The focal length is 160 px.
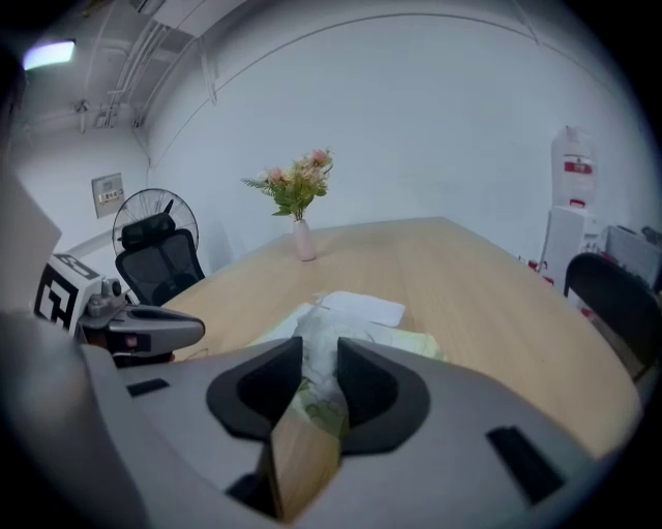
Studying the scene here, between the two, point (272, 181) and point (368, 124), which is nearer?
point (272, 181)

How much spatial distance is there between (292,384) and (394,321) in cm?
10.5

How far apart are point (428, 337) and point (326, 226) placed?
0.902 m

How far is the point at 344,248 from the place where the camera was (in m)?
0.515

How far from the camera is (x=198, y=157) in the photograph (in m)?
1.039

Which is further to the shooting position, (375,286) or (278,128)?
(278,128)

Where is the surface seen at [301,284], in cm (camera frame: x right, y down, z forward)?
(-5.2, 4.7, 34.7)

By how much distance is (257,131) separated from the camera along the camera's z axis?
0.819 m

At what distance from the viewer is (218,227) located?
1290 mm

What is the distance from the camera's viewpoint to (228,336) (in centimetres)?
22.5

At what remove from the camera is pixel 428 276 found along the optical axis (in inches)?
10.57

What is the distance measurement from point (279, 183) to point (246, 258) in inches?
17.04

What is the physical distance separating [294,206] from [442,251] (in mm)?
404

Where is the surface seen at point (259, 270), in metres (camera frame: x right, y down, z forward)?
(-0.217, 0.021, 0.493)

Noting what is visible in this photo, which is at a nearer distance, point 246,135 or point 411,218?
point 411,218

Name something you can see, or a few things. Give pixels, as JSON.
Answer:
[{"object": "wipe", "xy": [316, 342]}]

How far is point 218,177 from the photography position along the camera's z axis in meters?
1.060

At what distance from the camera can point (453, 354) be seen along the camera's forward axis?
12.5cm
